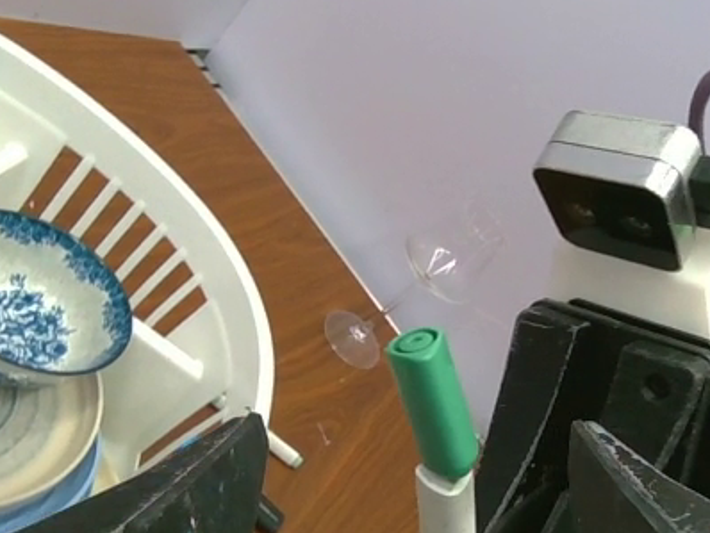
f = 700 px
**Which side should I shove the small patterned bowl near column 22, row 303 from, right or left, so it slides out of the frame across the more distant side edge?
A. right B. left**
B

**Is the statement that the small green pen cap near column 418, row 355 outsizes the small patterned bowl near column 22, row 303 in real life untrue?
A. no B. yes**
B

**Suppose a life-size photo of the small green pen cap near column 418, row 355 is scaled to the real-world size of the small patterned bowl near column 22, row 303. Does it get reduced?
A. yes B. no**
B

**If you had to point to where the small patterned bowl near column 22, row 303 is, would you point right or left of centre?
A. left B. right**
A

